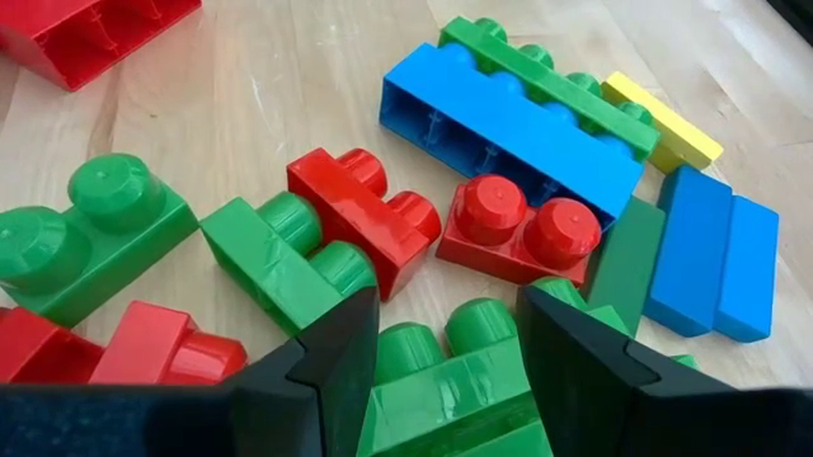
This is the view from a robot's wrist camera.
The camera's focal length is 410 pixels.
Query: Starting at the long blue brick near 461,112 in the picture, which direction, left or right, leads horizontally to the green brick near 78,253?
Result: left
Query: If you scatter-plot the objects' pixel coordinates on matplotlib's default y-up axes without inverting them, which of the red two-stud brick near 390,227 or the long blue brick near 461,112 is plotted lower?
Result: the long blue brick
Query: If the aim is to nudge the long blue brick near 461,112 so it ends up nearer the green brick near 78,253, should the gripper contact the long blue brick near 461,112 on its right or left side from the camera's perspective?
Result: right
